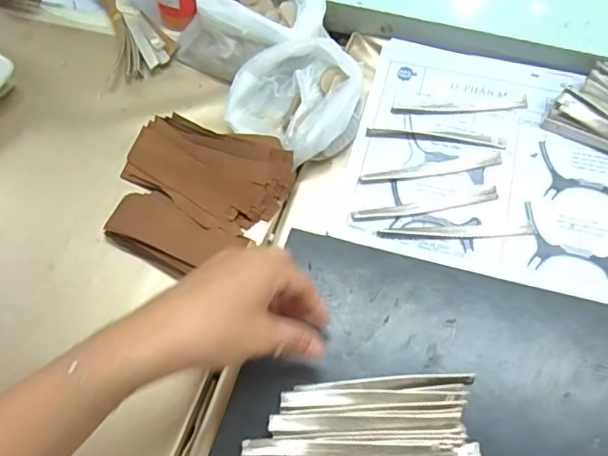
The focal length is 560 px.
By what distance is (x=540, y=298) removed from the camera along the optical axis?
406mm

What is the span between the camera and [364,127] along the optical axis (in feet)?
1.63

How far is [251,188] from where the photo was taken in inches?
17.92

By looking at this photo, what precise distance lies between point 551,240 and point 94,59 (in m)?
0.45

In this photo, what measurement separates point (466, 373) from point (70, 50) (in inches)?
18.55

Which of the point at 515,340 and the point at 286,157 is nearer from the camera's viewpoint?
the point at 515,340

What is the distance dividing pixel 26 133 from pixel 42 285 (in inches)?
6.15

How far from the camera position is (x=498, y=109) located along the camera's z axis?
1.650 feet

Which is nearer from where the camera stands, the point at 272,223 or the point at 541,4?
the point at 272,223

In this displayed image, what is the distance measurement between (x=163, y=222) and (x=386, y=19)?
0.29 metres

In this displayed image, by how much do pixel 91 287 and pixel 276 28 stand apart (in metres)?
0.27

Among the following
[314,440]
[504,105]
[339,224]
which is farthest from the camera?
[504,105]

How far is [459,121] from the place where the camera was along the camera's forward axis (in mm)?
500

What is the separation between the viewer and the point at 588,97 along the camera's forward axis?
475 millimetres

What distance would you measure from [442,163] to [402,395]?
8.16 inches

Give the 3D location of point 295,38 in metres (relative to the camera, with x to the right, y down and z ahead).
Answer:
(-0.008, -0.165, 0.485)

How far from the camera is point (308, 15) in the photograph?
1.652ft

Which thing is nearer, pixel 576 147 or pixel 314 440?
pixel 314 440

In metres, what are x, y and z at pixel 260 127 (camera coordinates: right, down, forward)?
(-0.038, -0.088, 0.487)

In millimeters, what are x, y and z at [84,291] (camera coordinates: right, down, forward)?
(-174, 50, 443)

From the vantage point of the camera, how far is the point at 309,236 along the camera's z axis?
43.0 centimetres

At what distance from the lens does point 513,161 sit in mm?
475

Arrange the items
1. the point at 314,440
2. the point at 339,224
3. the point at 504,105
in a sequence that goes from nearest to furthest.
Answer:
1. the point at 314,440
2. the point at 339,224
3. the point at 504,105
